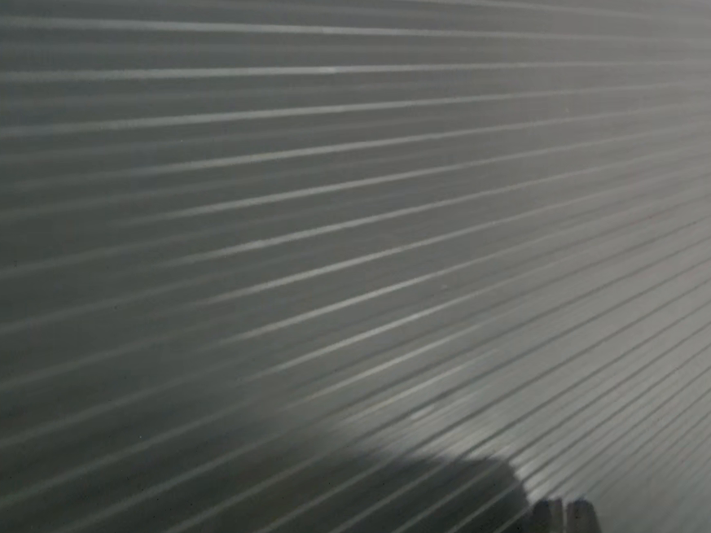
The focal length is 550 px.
<question>How far is the spot at pixel column 181, row 10 from where the picture was taken in millimeters? Reply in plain English.</question>
<answer>Depth: 75 millimetres.</answer>
<question>If I'm looking through this camera, how far away is the spot at pixel column 604, row 246 in millimeters? Reply in plain English.</question>
<answer>Roughly 105 millimetres.</answer>
<question>Give me the depth of the spot at pixel column 660, row 144. Answer in millimeters. Reply in plain English.</question>
<answer>The depth is 115 millimetres.</answer>
<question>What is the distance between the camera and the spot at pixel column 93, row 190 in millimeters? Reply in plain English.</question>
<answer>The depth is 72 millimetres.</answer>
<question>distance from camera to the spot at pixel column 193, row 482 in millimeters? Reply in plain English.</question>
<answer>Maybe 76 millimetres.</answer>
<question>How far is the spot at pixel column 604, row 246 from the spot at pixel column 168, row 370 in millimeters? Reply in plain English.</question>
<answer>Estimated: 79 millimetres.</answer>
